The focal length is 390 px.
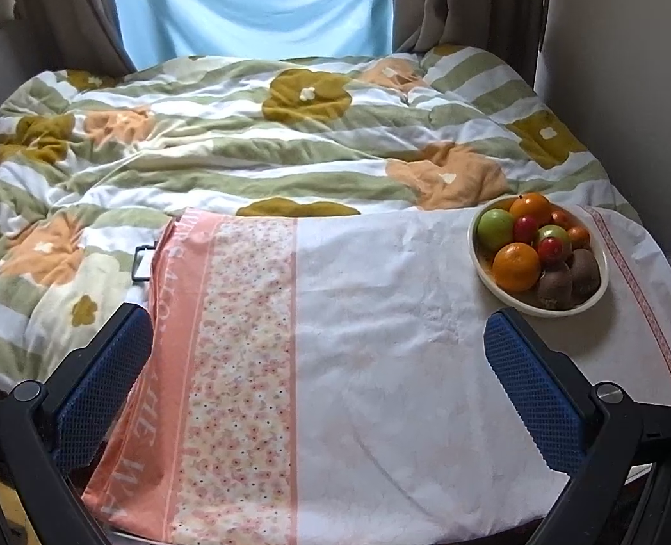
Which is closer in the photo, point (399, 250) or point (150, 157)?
point (399, 250)

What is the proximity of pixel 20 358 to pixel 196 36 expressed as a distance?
4.535 feet

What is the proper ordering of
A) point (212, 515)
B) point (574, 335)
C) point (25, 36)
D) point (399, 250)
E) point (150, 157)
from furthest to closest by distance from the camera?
point (25, 36) > point (150, 157) > point (399, 250) > point (574, 335) > point (212, 515)

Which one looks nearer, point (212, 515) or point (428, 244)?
point (212, 515)

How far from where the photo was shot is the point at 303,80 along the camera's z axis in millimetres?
1039

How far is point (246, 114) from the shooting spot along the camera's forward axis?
1006 mm

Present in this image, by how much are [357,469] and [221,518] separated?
129mm

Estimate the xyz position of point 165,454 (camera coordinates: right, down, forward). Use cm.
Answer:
(-15.9, 18.5, 32.9)

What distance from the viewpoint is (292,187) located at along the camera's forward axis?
84.8 cm

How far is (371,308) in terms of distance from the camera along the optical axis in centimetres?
44.2

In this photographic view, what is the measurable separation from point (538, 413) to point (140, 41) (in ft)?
5.919

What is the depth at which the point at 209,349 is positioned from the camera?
1.336 ft

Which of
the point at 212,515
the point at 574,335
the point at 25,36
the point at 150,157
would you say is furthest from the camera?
the point at 25,36

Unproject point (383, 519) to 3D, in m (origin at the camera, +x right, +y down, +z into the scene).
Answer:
(0.043, 0.221, 0.297)

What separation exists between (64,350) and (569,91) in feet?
5.479

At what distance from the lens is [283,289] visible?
1.509 ft

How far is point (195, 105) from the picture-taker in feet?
3.407

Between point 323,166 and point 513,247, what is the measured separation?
1.809ft

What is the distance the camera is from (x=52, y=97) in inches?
38.32

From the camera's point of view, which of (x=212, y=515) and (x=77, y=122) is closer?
(x=212, y=515)

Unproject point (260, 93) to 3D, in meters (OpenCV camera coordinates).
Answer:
(-0.221, -0.524, 1.059)

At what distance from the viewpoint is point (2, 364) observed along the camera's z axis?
547 mm

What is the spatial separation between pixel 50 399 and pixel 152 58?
5.781 ft
